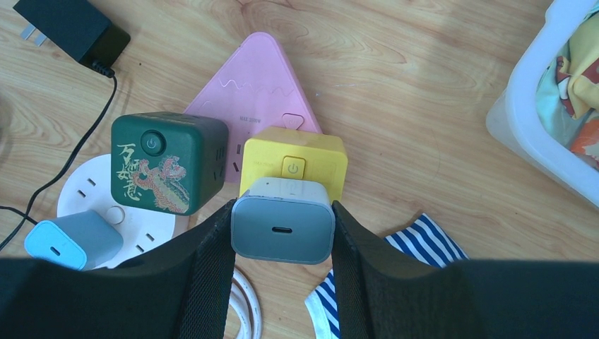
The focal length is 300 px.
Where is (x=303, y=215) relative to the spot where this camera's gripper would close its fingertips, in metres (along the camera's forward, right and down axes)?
(-0.033, 0.008, -0.002)

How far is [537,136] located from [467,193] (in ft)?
0.37

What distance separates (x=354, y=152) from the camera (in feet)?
0.86

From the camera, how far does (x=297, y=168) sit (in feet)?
0.56

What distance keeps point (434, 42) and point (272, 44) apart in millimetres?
144

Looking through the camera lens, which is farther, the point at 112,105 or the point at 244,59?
the point at 112,105

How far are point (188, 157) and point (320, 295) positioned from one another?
0.519ft

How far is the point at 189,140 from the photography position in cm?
17.4

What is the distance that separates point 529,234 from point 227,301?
26.4 cm

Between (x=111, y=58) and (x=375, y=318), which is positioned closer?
(x=375, y=318)

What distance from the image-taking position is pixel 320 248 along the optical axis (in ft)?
0.39

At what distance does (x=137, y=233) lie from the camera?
0.799 ft

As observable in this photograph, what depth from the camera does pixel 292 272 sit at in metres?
0.27

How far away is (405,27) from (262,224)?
229mm

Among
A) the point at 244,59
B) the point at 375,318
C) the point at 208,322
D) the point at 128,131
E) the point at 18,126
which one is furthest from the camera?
the point at 18,126

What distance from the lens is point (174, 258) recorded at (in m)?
0.08

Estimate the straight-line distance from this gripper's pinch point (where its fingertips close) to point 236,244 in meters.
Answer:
0.04

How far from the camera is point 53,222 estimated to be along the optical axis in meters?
0.20

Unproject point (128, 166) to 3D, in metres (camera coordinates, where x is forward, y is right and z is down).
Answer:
(0.179, -0.100, -0.001)

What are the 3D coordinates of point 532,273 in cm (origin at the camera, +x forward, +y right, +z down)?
(3.3, 2.6, 1.2)

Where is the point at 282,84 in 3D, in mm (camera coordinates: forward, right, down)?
(219, -10, -60)

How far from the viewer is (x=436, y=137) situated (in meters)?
0.26

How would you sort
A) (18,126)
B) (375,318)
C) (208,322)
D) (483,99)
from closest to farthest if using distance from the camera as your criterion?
(375,318) → (208,322) → (483,99) → (18,126)

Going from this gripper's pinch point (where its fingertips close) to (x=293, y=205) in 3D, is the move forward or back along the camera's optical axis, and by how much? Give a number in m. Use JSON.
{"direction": "back", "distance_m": 0.034}

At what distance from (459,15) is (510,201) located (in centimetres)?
16.6

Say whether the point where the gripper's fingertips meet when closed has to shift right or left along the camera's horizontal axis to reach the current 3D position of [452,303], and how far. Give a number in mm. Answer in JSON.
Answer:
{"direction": "right", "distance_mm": 25}

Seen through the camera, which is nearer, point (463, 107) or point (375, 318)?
point (375, 318)
